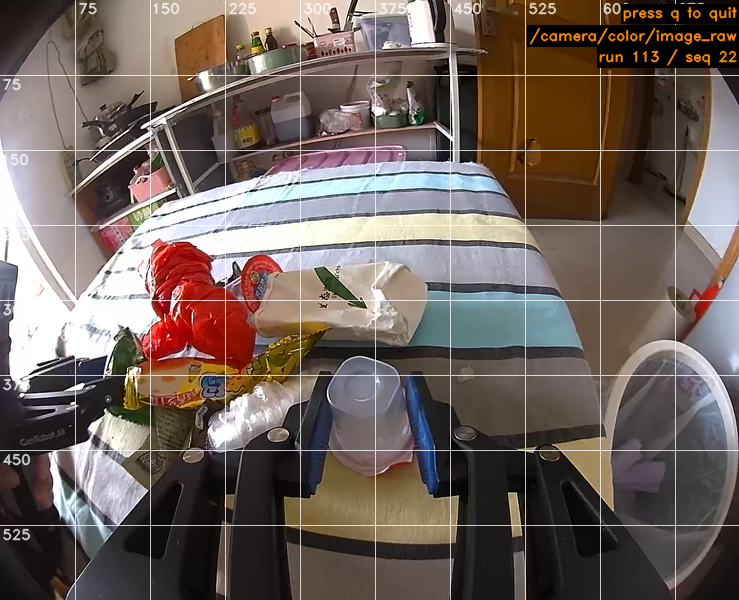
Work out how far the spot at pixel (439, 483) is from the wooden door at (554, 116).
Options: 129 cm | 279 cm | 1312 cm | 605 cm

129 cm

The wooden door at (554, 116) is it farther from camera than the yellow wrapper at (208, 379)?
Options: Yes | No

Yes

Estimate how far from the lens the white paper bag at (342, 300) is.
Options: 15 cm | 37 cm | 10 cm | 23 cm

15 cm

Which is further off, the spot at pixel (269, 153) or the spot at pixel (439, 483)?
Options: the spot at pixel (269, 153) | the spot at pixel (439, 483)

the spot at pixel (269, 153)

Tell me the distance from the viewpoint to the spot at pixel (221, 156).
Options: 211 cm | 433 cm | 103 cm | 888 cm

103 cm

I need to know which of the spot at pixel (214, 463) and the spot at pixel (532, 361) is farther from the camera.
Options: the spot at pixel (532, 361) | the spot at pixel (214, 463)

the spot at pixel (532, 361)

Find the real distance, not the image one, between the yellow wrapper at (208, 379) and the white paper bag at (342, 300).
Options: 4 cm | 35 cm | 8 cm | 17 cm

8 cm

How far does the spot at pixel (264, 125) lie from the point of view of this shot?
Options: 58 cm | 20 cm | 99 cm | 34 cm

99 cm

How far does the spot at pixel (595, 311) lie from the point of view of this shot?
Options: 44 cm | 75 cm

75 cm

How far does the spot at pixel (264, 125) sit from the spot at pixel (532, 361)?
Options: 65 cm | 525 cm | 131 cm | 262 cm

131 cm

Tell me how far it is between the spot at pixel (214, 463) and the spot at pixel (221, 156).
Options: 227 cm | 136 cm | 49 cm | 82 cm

136 cm

